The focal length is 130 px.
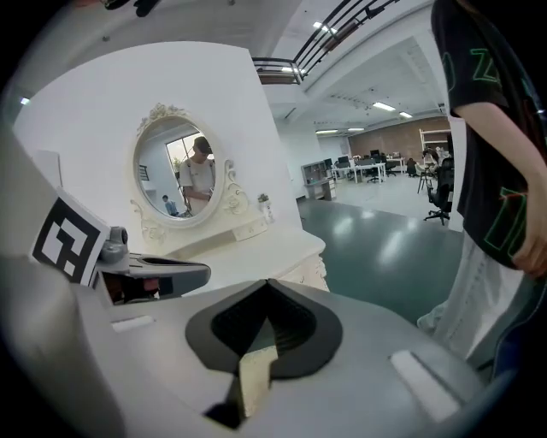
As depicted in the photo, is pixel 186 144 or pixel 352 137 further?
pixel 352 137

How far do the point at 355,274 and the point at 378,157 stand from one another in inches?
223.97

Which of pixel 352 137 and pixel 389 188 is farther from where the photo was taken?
pixel 352 137

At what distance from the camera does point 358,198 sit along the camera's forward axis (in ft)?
10.080

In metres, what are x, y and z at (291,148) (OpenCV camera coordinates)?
(0.605, -2.070, 3.631)

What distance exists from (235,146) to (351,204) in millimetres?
3051

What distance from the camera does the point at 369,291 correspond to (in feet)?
2.745

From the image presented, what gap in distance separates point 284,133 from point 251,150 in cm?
356.8

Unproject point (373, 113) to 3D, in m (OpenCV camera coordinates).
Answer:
(3.592, -3.673, 3.142)

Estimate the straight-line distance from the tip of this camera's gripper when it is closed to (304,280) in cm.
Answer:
42.5

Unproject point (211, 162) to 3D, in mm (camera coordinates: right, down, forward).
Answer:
(-319, -289, 619)

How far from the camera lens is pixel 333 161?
17.371 feet

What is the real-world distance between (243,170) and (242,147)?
0.131 meters

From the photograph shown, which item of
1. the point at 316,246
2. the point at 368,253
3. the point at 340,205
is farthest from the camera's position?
the point at 340,205

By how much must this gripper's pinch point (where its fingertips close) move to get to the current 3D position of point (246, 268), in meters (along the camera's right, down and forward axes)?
(-0.080, 0.125, 0.318)

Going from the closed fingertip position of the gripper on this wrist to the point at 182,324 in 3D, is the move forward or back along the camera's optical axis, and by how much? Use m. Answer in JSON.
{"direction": "back", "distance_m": 0.067}

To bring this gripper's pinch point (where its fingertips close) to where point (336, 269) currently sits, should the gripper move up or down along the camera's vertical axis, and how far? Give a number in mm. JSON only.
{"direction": "down", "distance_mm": 493}

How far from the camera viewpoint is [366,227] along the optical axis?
1716mm

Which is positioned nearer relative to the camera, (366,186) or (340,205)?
(340,205)

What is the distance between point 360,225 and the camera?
1.836 metres

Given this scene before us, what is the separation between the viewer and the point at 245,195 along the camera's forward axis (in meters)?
0.697

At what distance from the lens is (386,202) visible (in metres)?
2.352

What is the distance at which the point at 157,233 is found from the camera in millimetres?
576

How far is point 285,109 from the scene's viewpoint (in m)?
2.794

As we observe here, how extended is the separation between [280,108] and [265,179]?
2768mm

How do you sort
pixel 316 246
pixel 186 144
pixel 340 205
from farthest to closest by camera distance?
1. pixel 340 205
2. pixel 186 144
3. pixel 316 246

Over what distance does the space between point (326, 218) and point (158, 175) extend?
2548mm
